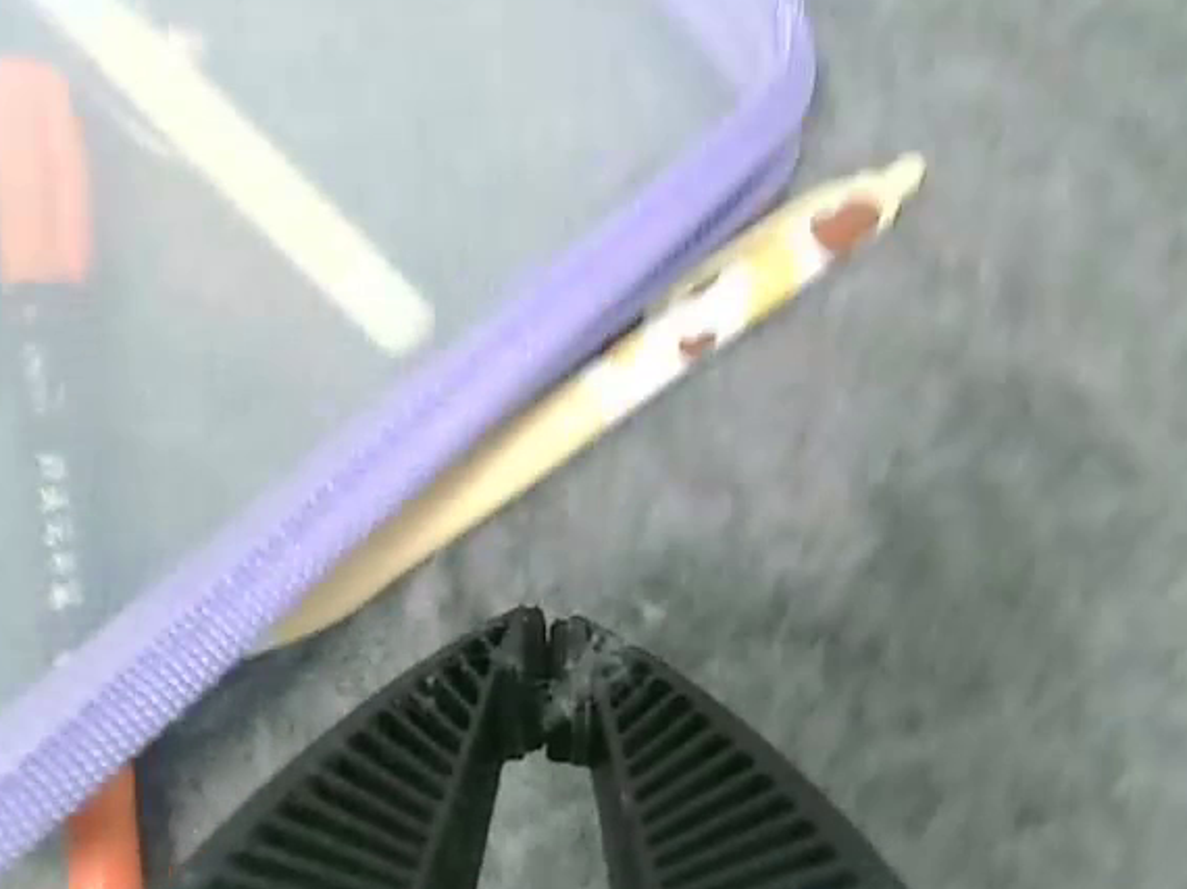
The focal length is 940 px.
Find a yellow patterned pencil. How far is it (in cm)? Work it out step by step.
Pixel: (623, 377)
Opposite edges: (273, 635), (917, 154)
Size in pixels = sqrt((917 - 273)^2 + (635 - 154)^2) = 804 px
Physical size ≈ 14.9 cm
Depth = focal length * physical size / size in pixels = 940 * 14.9 / 804 = 17.4 cm
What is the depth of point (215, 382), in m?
0.159
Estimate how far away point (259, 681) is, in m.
0.150
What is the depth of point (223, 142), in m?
0.168
